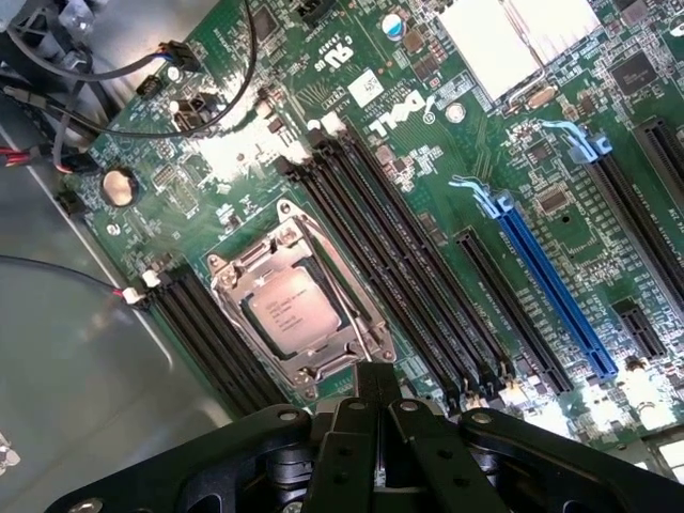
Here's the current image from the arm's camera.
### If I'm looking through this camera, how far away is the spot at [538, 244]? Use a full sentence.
The distance from the camera to the spot at [538, 244] is 18.1 centimetres.

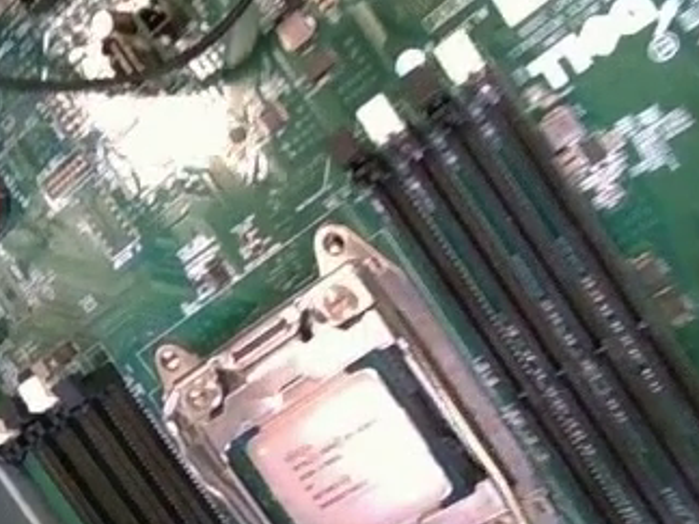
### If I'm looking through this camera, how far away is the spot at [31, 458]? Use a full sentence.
The distance from the camera to the spot at [31, 458] is 23.9 centimetres.

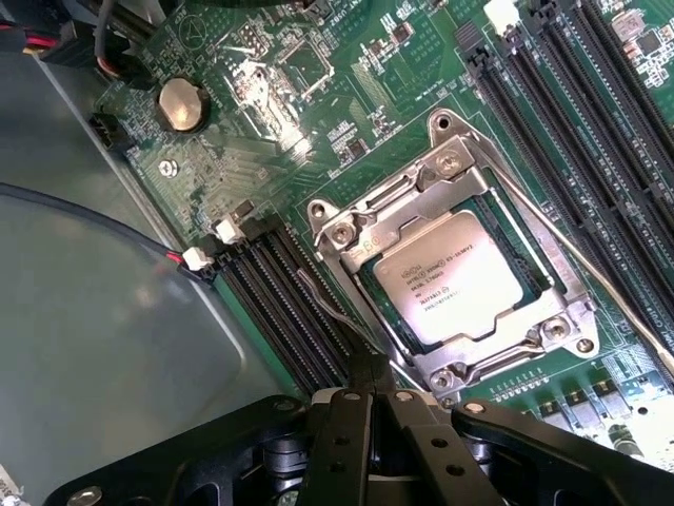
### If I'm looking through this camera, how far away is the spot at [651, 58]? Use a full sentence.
The distance from the camera to the spot at [651, 58] is 12.3 centimetres.

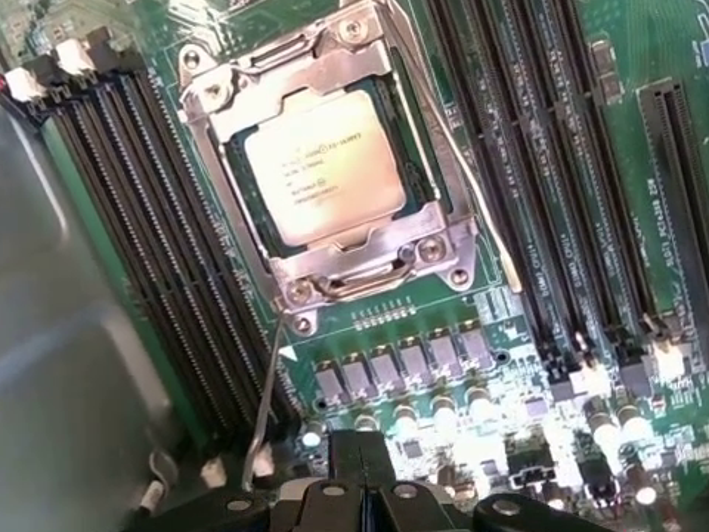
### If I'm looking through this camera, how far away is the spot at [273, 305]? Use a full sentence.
The distance from the camera to the spot at [273, 305] is 20.2 centimetres.

